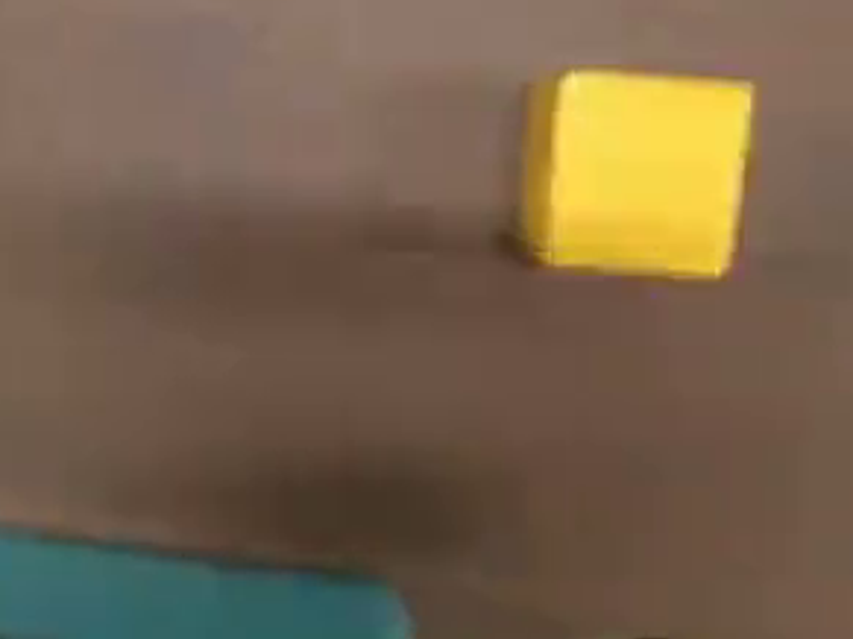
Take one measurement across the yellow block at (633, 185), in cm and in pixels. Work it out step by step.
True size ≈ 4.9 cm
Opposite edges: (627, 269), (643, 74)
Size in pixels = √((643 − 627)² + (269 − 74)²) = 196 px
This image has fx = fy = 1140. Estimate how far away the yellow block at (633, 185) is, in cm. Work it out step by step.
Distance from the camera = focal length × true size ÷ size in pixels = 1140 × 4.9 ÷ 196 = 28.5 cm
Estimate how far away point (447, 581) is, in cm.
35.4
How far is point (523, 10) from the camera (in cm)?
32.3
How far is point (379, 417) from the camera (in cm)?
34.3
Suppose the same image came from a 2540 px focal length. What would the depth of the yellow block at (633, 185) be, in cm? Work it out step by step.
Distance from the camera = focal length × true size ÷ size in pixels = 2540 × 4.9 ÷ 196 = 63.5 cm
